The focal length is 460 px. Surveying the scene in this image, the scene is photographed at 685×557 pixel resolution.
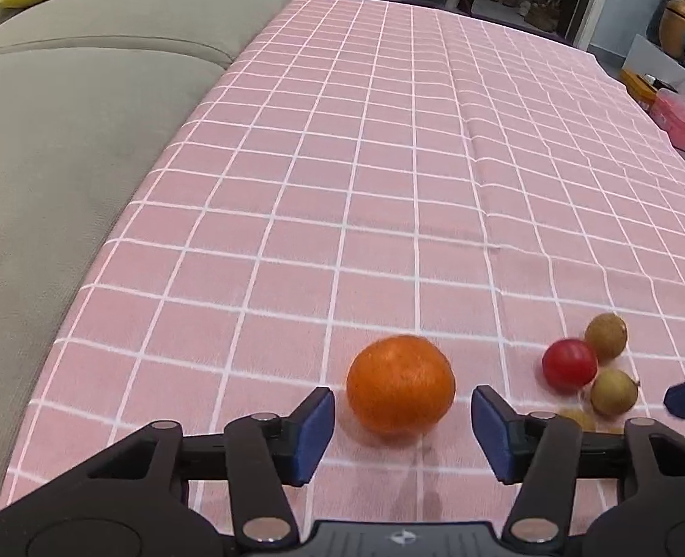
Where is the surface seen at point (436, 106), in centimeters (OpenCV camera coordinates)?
(9.4, -17.8, 44.1)

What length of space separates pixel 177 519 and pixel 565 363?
8.30 inches

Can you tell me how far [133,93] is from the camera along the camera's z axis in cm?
43.6

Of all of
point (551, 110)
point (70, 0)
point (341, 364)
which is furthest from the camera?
point (70, 0)

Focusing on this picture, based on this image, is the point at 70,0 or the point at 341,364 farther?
the point at 70,0

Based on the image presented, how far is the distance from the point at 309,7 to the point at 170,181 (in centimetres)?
54.0

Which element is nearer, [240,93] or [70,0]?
[240,93]

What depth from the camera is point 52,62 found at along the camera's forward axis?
0.475 meters

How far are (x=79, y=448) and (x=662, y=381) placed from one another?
1.086 feet

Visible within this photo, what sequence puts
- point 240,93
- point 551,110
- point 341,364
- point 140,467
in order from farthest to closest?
point 551,110
point 240,93
point 341,364
point 140,467

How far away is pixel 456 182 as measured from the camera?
0.347 m

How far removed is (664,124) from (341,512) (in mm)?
2116

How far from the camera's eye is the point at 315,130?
0.381 meters

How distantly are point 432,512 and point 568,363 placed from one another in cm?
10.6

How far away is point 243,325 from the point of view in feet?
0.779

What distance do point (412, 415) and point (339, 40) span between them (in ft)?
1.781

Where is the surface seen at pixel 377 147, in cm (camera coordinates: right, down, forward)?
(2.8, -11.0, 37.0)

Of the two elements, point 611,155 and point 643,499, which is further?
point 611,155

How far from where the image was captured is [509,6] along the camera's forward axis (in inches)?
117.95

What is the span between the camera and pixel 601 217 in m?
0.346

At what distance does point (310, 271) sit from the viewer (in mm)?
267

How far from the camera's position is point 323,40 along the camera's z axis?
55.8 cm

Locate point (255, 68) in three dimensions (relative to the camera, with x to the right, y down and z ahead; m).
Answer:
(-0.103, -0.236, 0.472)
